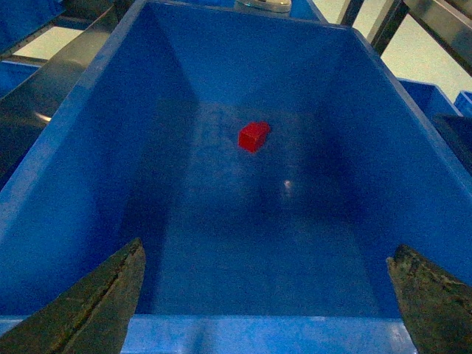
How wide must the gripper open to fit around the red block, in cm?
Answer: That'd be about 4.8cm.
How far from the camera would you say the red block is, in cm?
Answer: It's about 48.0cm away.
